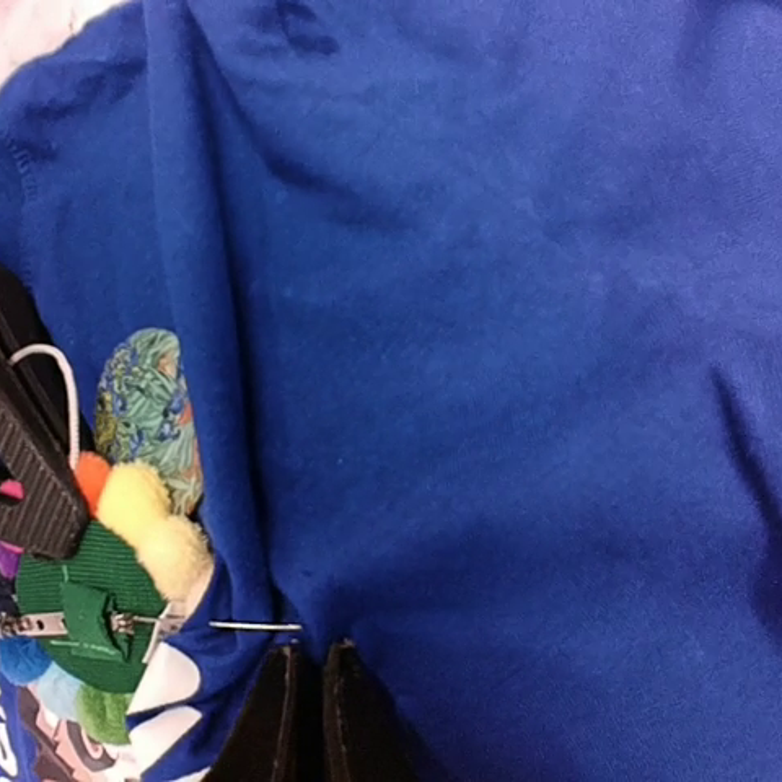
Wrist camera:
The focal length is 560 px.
Q: How far forward must the end effector still travel before its fingertips draw even with the soft blue shirt at pixel 528,325? Answer in centimetres. Leave out the unit.
A: 1.6
Q: In the gripper frame, how far must I translate up or down so I'm aligned with the soft blue shirt at pixel 528,325? Answer in centimetres. Leave out the unit. Count down as positive.
A: -6.0
Q: How far must I translate sideways so my jaws align with the soft blue shirt at pixel 528,325? Answer in centimetres. Leave out the unit. Count left as positive.
A: -3.4
